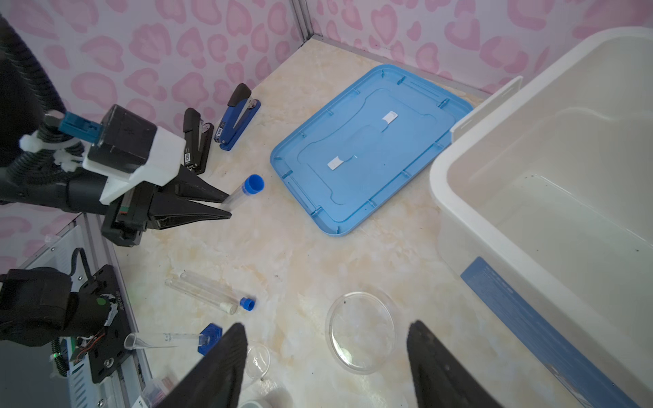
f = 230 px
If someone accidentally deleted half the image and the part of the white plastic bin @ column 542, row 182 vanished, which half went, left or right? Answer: right
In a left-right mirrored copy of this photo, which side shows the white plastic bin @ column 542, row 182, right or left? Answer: left
